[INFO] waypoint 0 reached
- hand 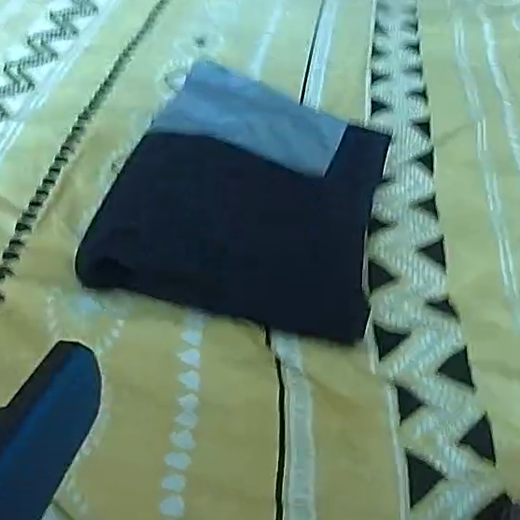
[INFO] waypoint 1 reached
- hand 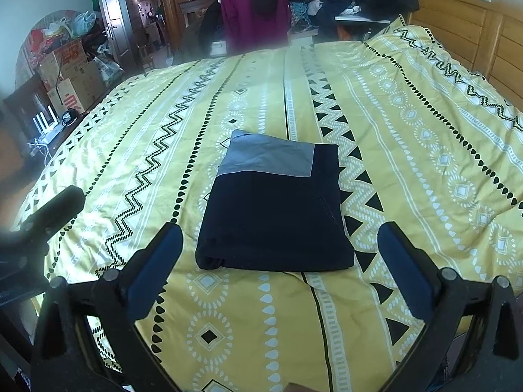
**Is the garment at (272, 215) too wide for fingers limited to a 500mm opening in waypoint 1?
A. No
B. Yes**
A.

